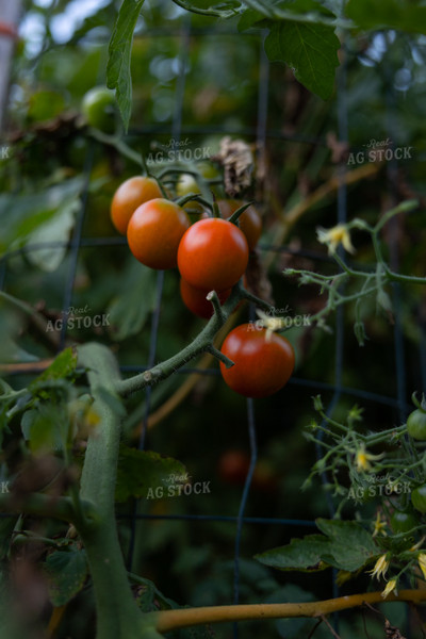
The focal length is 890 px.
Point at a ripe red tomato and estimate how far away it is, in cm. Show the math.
Location: (257, 361)
Endpoints: (225, 339), (285, 382)
Size in pixels = √((285 − 225)² + (382 − 339)²) = 74 px
Real size ≈ 3.0 cm
Distance = focal length × real size ÷ size in pixels = 890 × 3.0 ÷ 74 = 36.1 cm
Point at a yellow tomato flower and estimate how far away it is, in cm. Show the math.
Location: (336, 238)
Endpoints: (316, 231), (351, 243)
Size in pixels = √((351 − 316)² + (243 − 231)²) = 37 px
Real size ≈ 1.4 cm
Distance = focal length × real size ÷ size in pixels = 890 × 1.4 ÷ 37 = 33.7 cm
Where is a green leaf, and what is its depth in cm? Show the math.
Location: (325, 549)
Endpoints: (256, 558), (373, 541)
Size in pixels = √((373 − 256)² + (558 − 541)²) = 118 px
Real size ≈ 4.9 cm
Distance = focal length × real size ÷ size in pixels = 890 × 4.9 ÷ 118 = 37.0 cm
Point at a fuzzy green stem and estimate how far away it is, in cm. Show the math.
Location: (185, 353)
Endpoints: (121, 395), (242, 297)
Size in pixels = √((242 − 121)² + (395 − 297)²) = 156 px
Real size ≈ 5.8 cm
Distance = focal length × real size ÷ size in pixels = 890 × 5.8 ÷ 156 = 33.1 cm
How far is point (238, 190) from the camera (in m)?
0.412
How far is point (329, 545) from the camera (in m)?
0.367
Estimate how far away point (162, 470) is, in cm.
38.0
